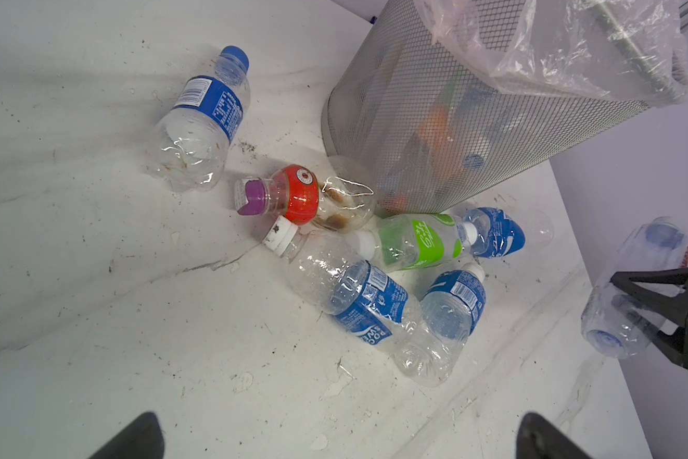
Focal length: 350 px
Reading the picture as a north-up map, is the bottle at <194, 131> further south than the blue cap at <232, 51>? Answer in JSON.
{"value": "yes"}
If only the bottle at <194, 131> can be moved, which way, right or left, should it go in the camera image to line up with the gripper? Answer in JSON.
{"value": "right"}
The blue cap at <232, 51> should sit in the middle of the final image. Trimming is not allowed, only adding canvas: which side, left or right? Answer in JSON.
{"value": "left"}
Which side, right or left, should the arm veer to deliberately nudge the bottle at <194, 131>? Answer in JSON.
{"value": "left"}
